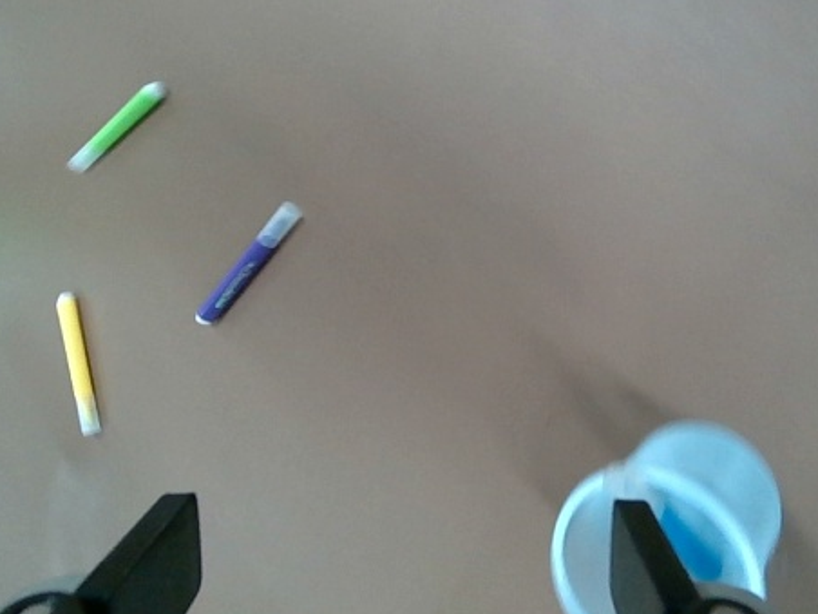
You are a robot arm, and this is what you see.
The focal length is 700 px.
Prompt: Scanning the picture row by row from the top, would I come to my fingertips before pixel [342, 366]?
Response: No.

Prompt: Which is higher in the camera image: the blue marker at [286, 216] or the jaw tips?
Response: In the camera image, the blue marker at [286, 216] appears higher than the jaw tips.

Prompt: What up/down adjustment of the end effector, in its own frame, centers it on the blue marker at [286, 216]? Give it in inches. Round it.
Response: You'd move 2 in up.

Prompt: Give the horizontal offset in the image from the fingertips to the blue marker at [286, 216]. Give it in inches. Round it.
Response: About 4 in left, I think.

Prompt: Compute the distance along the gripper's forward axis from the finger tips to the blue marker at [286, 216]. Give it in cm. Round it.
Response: 36 cm.

